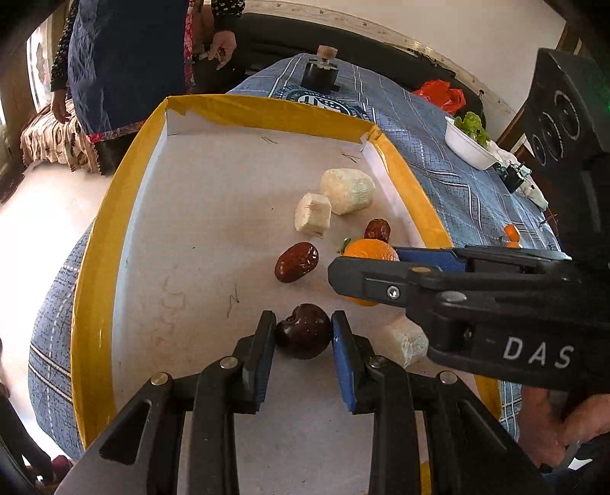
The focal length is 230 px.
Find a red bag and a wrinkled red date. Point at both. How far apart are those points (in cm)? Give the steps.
Red bag: pixel (437, 91), depth ≈ 81.1 cm
Wrinkled red date: pixel (299, 258), depth ≈ 13.9 cm
Gap in the image plane ≈ 105.8 cm
Depth gap = 81.1 − 13.9 = 67.2 cm
Straight-line distance = √(gap in the image plane² + depth gap²) = √(105.8² + 67.2²) = 125.3 cm
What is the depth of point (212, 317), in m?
0.121
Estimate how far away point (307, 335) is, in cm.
10.8
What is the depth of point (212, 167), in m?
0.176
